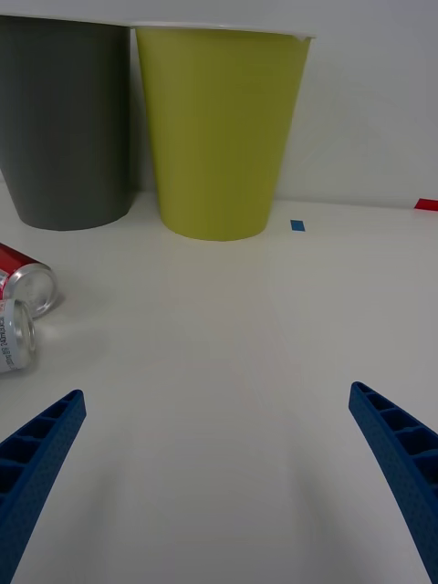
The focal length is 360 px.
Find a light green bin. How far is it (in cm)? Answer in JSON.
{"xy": [224, 129], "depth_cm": 38.1}
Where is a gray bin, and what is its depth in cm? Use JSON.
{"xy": [65, 123], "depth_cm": 39.0}
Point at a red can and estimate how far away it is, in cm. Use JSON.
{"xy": [24, 276], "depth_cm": 29.8}
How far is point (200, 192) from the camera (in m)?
0.431
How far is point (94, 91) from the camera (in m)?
0.387
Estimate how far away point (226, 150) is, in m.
0.397
